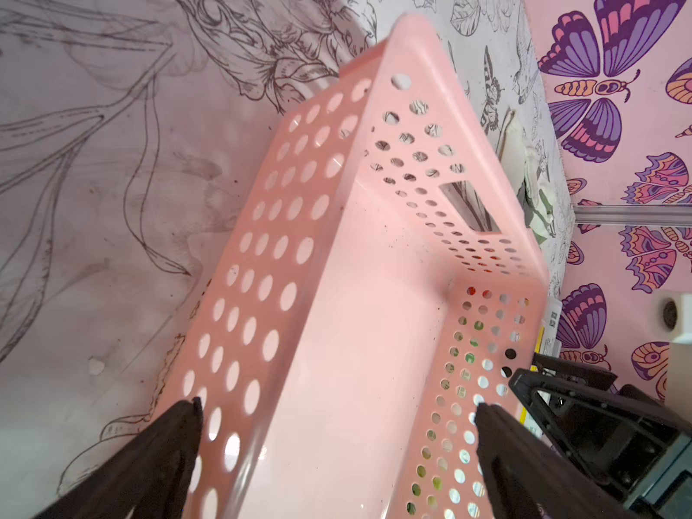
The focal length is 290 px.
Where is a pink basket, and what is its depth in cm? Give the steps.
Position in the image: (386, 137)
Opposite edges: (315, 492), (441, 48)
Size in pixels = sqrt((441 - 315)^2 + (492 - 48)^2) = 462 px
True size ≈ 24.5 cm
Depth = focal length * true size / size in pixels = 290 * 24.5 / 462 = 15.4 cm
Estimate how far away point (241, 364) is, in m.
0.093
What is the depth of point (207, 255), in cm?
13.8
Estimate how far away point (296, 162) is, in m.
0.121
